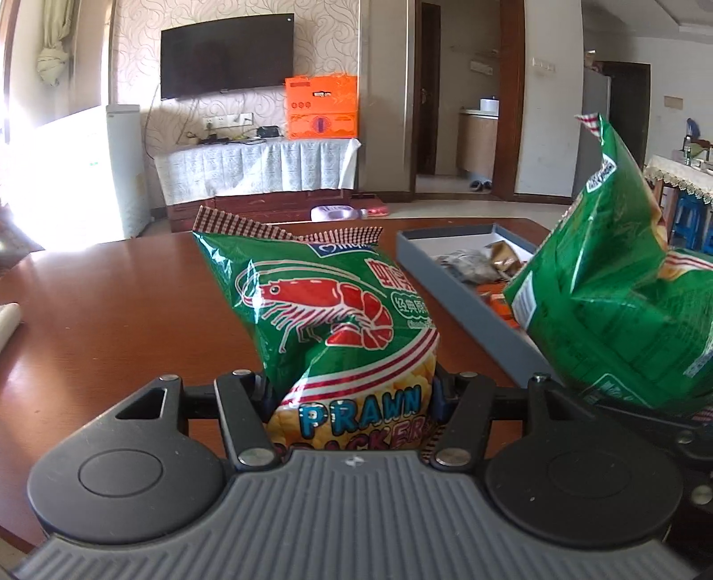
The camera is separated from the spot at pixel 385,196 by 2.43m.
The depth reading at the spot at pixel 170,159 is 1.69m.
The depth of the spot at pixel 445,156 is 3.69m.
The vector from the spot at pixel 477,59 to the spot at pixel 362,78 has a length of 2.21m.
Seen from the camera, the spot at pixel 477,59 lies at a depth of 3.17m.
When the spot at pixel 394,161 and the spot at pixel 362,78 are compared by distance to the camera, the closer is the spot at pixel 362,78.
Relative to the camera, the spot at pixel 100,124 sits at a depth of 1.29m.
